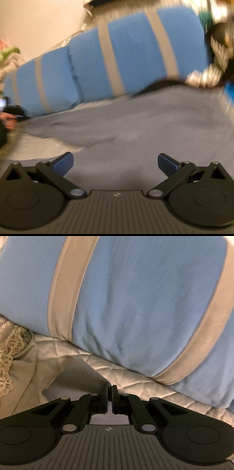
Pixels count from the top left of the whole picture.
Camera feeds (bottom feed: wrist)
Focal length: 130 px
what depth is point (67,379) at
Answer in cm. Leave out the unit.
16.3
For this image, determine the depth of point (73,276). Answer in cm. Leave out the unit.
15.7
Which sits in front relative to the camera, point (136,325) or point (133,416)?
point (133,416)
